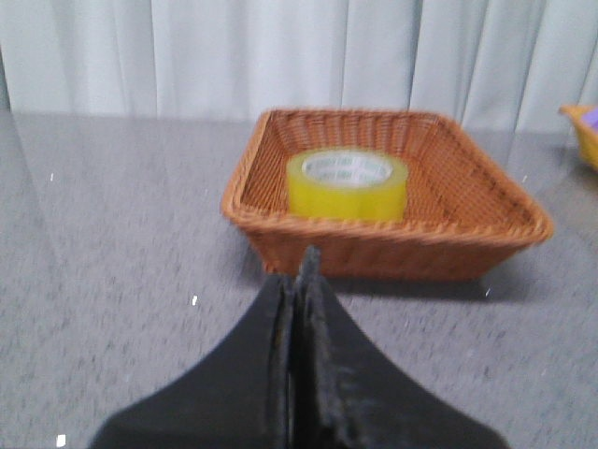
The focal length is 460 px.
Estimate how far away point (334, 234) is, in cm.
31.0
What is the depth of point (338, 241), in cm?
31.8
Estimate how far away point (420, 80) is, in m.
0.758
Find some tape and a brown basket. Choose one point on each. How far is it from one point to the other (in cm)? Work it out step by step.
Tape: at (337, 189), depth ≈ 37.8 cm
Brown basket: at (470, 217), depth ≈ 42.0 cm
Difference across the image ≈ 12.7 cm
Depth difference = 42.0 - 37.8 = 4.2 cm
Distance = √(difference across the image² + depth difference²) = √(12.7² + 4.2²) = 13.4 cm
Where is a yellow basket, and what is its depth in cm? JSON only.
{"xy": [582, 130], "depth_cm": 58.6}
